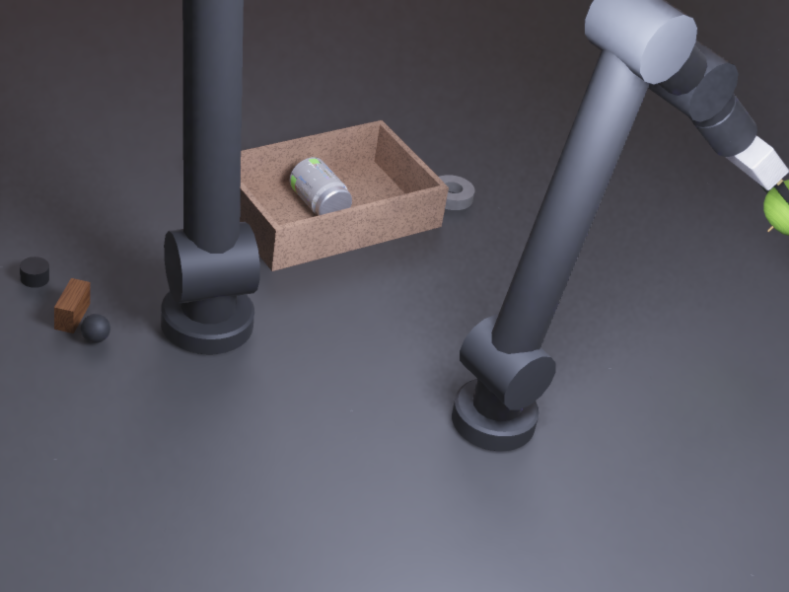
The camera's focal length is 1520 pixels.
What distance is there between the block near 72,306 and the cap near 35,271? Roughly is fine.
Answer:
0.1 m.
Along the viewing direction, how far away is the ball near 95,328? Roughly is fine.
Answer:
2.0 m.
Give me the range from the camera to the block near 72,306. Roughly is fine.
Answer:
2.1 m.
please estimate depth for the cap near 35,271
Roughly is fine.
Answer:
2.1 m.
